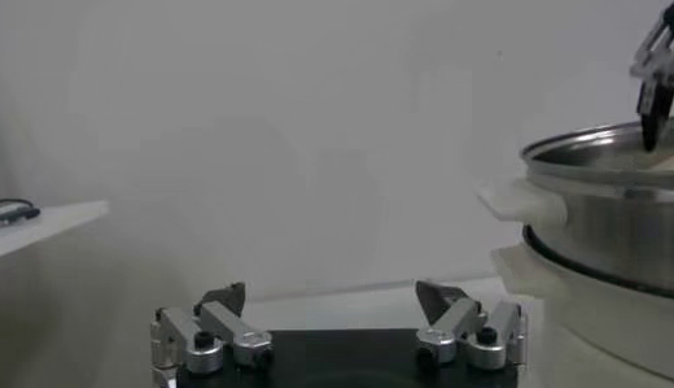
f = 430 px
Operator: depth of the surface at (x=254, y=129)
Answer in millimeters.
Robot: Approximately 643 mm.
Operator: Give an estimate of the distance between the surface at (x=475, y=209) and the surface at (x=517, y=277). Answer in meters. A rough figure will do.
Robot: Approximately 0.32 m.
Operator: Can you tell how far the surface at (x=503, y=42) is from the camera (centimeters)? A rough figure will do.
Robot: Approximately 60 cm.
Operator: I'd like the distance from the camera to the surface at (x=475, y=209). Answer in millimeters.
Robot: Approximately 655 mm.
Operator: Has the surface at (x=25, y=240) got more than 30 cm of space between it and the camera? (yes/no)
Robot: Yes.
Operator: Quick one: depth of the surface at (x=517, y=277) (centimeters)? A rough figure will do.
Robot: Approximately 34 cm.
